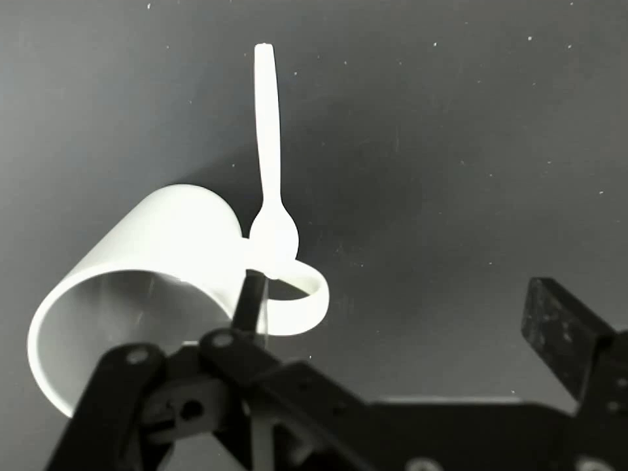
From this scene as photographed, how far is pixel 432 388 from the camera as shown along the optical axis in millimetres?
377

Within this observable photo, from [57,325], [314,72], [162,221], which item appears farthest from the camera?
[314,72]

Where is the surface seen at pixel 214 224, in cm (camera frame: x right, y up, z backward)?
(-5.1, 0.6, -24.7)

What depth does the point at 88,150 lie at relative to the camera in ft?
0.93

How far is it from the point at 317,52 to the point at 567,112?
162 millimetres

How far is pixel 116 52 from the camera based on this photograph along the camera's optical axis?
0.27 m

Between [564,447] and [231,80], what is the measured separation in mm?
251

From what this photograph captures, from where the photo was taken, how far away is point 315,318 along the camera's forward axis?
21.9 centimetres

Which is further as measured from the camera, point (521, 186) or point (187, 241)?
point (521, 186)

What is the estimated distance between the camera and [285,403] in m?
0.09

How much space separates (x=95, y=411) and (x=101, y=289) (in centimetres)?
16.8

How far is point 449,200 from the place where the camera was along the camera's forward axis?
31.7 cm

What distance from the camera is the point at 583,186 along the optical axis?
1.060ft

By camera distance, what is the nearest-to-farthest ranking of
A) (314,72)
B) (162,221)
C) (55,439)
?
(162,221) → (314,72) → (55,439)

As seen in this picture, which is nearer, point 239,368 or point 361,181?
point 239,368

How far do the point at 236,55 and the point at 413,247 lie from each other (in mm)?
166

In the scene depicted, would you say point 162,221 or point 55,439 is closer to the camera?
point 162,221

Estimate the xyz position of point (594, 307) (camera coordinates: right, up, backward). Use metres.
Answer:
(0.210, -0.054, -0.362)

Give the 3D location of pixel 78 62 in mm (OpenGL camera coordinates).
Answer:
(-130, 96, -265)

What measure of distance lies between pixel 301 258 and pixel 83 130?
0.15 meters

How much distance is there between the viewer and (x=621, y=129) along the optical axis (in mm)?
311

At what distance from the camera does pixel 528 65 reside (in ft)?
0.95

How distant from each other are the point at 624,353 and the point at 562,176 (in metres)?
0.24
